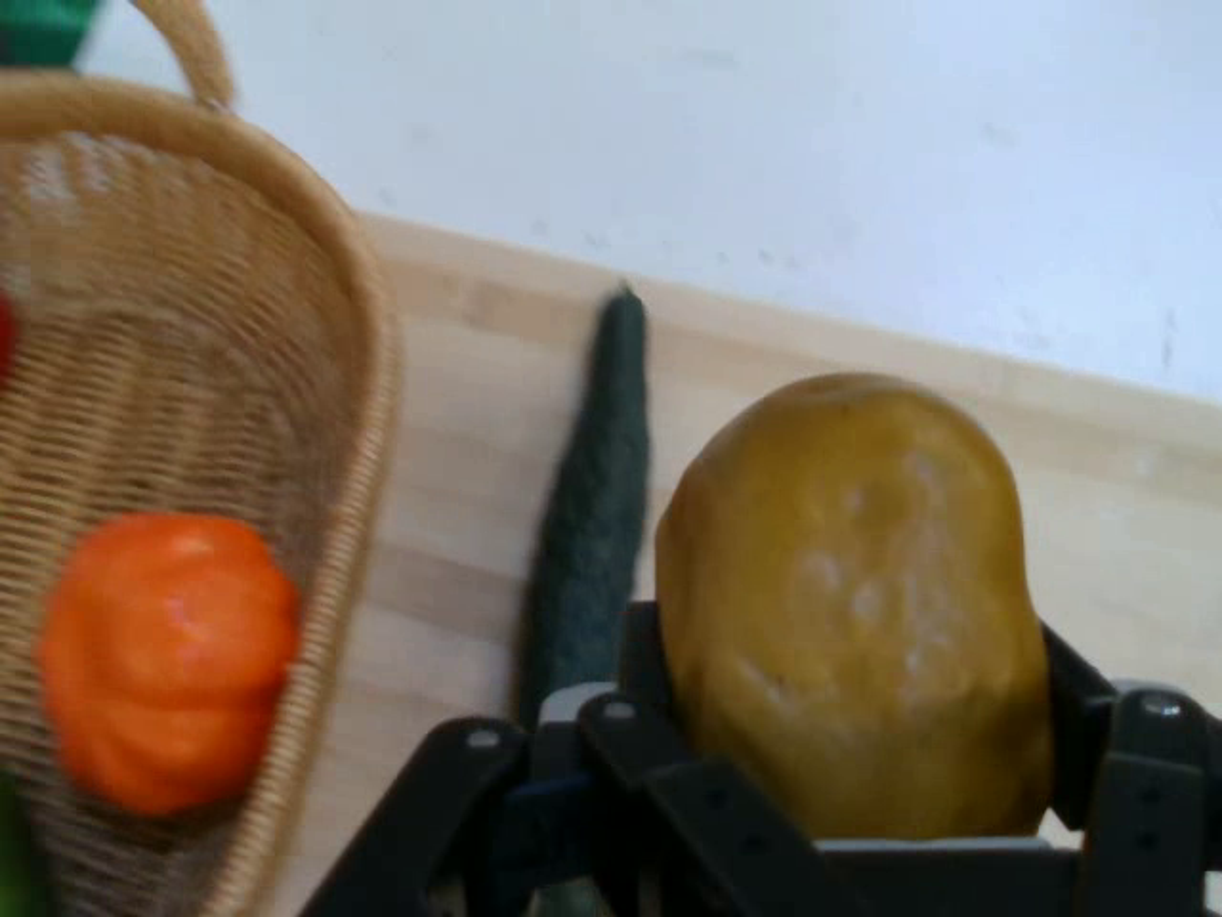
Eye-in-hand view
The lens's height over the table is 34.9 cm.
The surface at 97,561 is 7.3 cm above the table.
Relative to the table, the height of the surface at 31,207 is 3.8 cm.
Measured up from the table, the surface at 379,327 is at 7.6 cm.
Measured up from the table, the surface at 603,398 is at 2.5 cm.
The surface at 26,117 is 6.8 cm above the table.
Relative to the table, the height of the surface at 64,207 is 3.6 cm.
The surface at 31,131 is 6.3 cm above the table.
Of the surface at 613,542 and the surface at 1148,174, the surface at 1148,174 is lower.
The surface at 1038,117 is 0.0 cm above the table.
